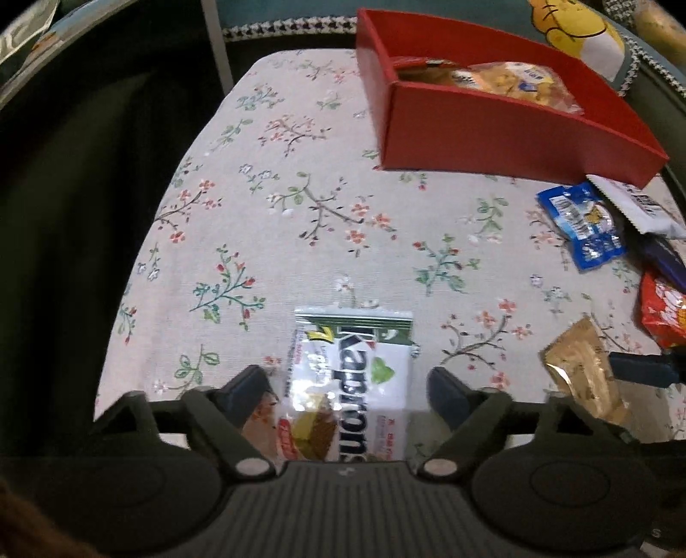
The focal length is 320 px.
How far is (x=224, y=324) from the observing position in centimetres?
16.8

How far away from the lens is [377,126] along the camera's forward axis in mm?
202

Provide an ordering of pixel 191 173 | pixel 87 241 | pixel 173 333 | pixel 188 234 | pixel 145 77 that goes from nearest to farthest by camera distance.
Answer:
pixel 173 333
pixel 188 234
pixel 191 173
pixel 87 241
pixel 145 77

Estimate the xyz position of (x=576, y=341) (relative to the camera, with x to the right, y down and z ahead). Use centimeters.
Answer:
(13.4, 2.6, 15.0)

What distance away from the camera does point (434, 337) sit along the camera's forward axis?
6.57 inches

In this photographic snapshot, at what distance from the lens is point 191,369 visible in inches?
6.21

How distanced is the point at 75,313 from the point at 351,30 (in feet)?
1.51

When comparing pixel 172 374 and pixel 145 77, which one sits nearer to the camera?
pixel 172 374

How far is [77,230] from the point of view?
23.6 cm

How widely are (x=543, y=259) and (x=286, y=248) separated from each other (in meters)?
0.17

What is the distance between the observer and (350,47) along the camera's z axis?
33.2 centimetres

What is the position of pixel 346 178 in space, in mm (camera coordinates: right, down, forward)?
(0, -81, 209)

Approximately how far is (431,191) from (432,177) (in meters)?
0.01

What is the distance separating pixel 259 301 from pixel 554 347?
0.17m

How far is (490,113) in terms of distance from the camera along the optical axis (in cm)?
16.1

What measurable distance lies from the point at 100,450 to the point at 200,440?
0.03 m

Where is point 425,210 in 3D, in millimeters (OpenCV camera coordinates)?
(51, -56, 199)

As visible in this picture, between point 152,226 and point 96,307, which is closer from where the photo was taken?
point 152,226

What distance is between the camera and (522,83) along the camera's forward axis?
211mm

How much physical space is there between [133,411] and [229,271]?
0.12 meters

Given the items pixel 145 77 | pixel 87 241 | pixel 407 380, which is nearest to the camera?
pixel 407 380

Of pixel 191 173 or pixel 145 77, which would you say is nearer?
pixel 191 173

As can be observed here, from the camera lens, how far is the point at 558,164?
0.20 meters
